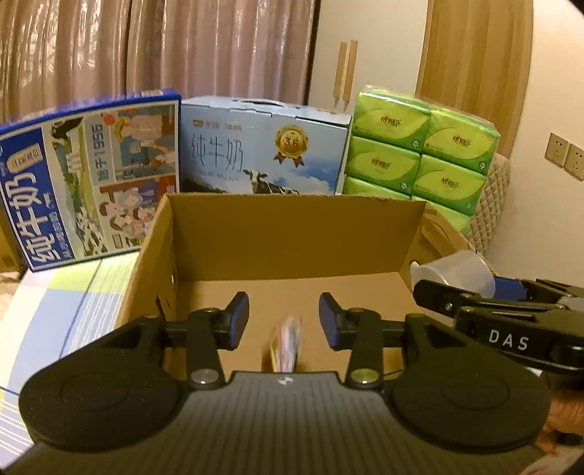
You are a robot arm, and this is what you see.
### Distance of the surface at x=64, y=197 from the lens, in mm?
Roughly 267 millimetres.

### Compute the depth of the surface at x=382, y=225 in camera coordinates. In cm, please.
Its depth is about 33.8 centimetres.

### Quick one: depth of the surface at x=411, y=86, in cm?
Its depth is about 52.2 centimetres.

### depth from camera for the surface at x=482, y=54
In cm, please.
About 45.8 centimetres from the camera.

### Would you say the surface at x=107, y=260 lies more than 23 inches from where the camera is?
no

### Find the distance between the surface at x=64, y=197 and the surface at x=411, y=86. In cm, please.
Estimated: 70.2 centimetres.

